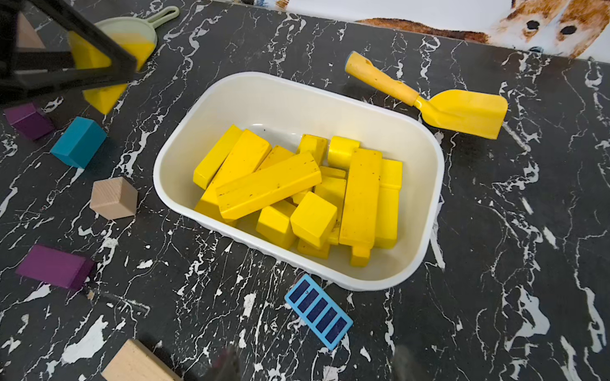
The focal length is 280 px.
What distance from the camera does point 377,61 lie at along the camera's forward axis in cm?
40.3

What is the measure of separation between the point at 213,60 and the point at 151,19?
0.445 feet

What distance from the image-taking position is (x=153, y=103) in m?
0.39

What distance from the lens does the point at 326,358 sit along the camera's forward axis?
0.24 metres

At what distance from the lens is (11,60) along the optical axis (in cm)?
13.0

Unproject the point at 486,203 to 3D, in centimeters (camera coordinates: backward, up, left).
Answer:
(-29.5, -1.3, -19.6)

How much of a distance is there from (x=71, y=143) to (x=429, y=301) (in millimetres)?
406

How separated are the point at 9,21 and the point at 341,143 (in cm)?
24.2

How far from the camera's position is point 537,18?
15.65 inches

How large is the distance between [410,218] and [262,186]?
143 mm

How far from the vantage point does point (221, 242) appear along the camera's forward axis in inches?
11.41

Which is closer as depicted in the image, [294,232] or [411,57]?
[294,232]

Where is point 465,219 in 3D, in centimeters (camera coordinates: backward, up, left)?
(-28.8, -2.9, -16.9)

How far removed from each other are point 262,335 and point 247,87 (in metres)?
0.23

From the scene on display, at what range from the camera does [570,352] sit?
22.7 cm

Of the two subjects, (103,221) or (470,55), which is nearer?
(103,221)

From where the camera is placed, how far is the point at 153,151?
34.8 cm

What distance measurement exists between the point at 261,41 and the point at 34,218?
34.9 cm

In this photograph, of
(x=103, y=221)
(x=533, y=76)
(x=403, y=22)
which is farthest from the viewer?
(x=403, y=22)

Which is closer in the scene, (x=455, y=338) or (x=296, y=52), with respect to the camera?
(x=455, y=338)

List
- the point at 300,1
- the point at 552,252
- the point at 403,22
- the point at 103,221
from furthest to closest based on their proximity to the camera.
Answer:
the point at 300,1 → the point at 403,22 → the point at 103,221 → the point at 552,252

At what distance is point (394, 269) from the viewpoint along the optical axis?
23.5cm

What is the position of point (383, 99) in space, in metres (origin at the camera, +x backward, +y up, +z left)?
(-0.370, 0.111, -0.104)
